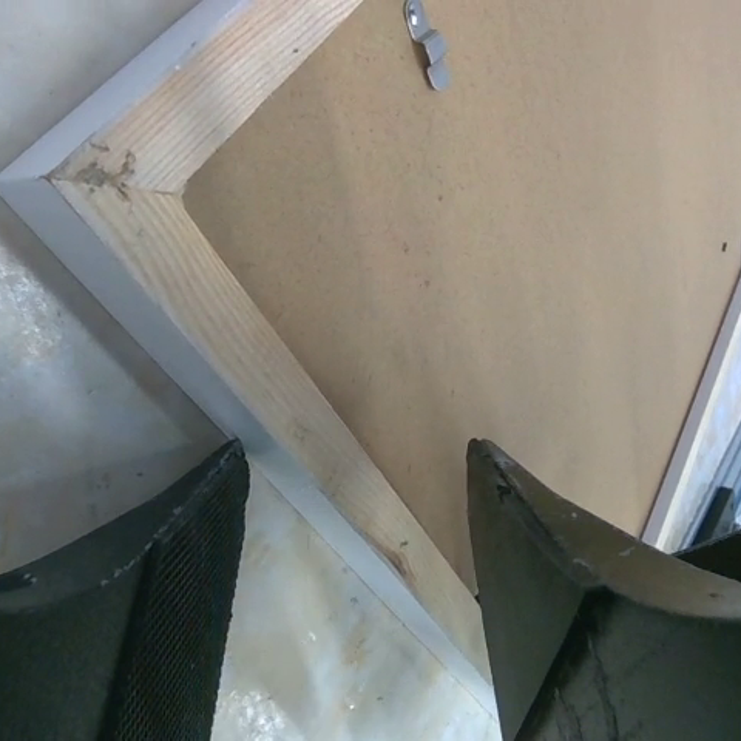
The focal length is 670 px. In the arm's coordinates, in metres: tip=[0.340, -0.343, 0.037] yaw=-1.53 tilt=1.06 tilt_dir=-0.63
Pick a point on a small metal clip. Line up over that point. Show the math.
Small metal clip: at (423, 34)
Spot straight below the gripper: (342, 454)
Offset right in the image ≈ 0.035 m
Offset up in the image ≈ 0.102 m
Image right, in the arm's axes = (cos(yaw), sin(yaw)) = (cos(-1.53), sin(-1.53)) = (0.041, -0.999)
Image up, in the arm's axes = (-sin(yaw), cos(yaw)) = (0.999, 0.041)
Move = offset right · image right + offset up · image up = 0.035 · (0.041, -0.999) + 0.102 · (0.999, 0.041) = (0.103, -0.031) m
Target = tip + move = (0.340, -0.343) + (0.103, -0.031) = (0.443, -0.374) m
Distance to move = √(0.103² + (-0.031)²) = 0.108 m
Lined up before moving (within 0.02 m)? 0.108 ≥ 0.02, so no
